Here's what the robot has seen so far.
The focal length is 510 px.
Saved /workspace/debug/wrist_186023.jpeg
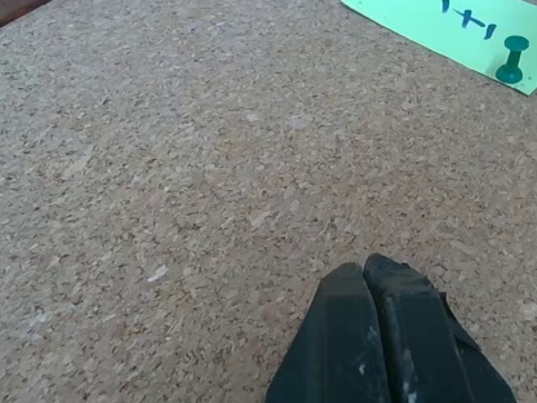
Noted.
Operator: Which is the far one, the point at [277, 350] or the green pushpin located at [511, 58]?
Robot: green pushpin located at [511, 58]
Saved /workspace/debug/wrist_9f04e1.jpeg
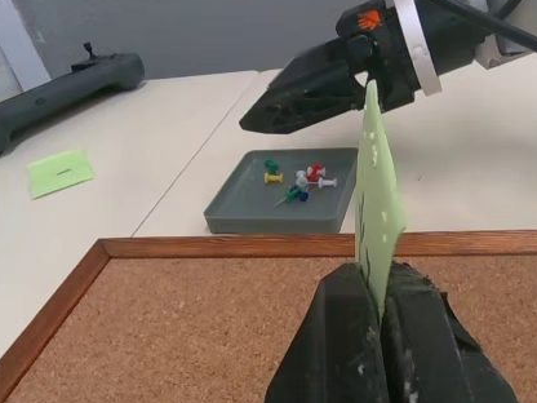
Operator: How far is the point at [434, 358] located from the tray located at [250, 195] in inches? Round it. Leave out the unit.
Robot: 12
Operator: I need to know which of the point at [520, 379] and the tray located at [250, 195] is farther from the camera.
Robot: tray located at [250, 195]
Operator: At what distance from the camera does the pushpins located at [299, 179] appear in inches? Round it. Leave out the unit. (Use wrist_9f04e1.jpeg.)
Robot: 14
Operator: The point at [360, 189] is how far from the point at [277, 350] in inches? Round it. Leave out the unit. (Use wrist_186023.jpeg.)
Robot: 2
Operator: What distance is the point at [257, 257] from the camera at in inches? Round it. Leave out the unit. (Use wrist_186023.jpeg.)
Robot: 4
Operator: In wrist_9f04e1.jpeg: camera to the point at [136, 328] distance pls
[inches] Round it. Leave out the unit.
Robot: 10
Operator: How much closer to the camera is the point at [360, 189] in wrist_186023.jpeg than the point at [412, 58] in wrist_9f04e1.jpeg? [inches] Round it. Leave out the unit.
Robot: 6
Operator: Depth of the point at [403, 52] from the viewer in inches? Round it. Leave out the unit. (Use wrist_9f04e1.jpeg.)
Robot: 11
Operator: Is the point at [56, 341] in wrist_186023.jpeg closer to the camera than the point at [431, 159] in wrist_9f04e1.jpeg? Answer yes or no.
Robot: yes
